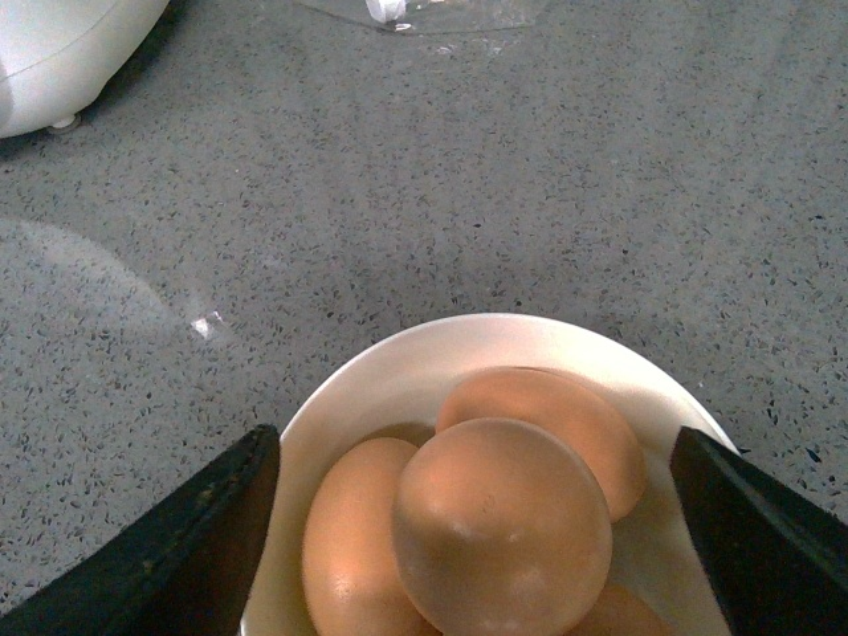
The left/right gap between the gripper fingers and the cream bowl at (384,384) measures 0.7 inches left.
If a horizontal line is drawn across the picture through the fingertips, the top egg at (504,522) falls below it.
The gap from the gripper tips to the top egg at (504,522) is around 0.8 inches.
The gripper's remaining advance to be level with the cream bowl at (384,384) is 1.5 inches.
